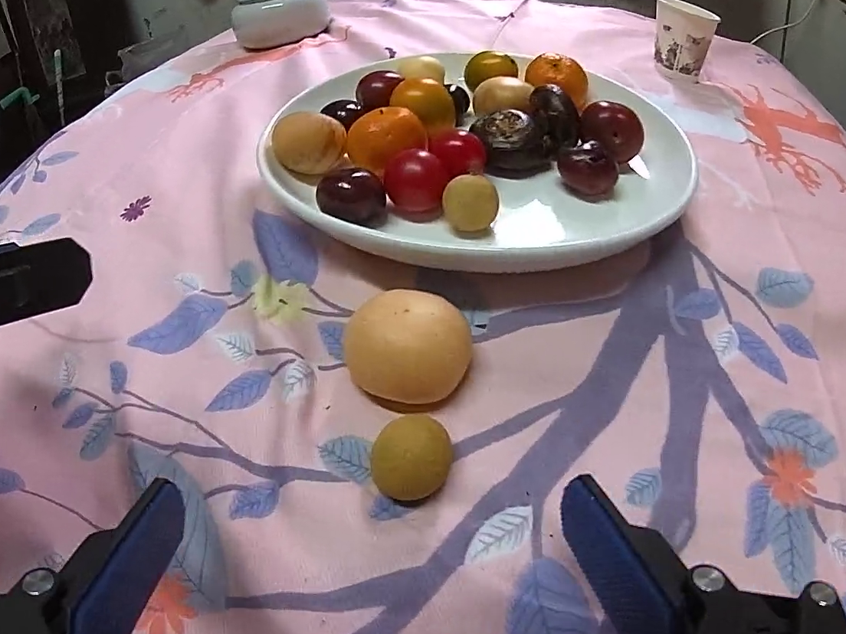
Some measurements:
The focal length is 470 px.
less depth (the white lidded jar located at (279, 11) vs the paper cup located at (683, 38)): paper cup
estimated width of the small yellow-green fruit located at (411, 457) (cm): 2.6
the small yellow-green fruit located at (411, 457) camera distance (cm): 13.8
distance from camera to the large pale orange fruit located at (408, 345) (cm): 15.5
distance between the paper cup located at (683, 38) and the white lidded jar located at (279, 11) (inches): 18.9
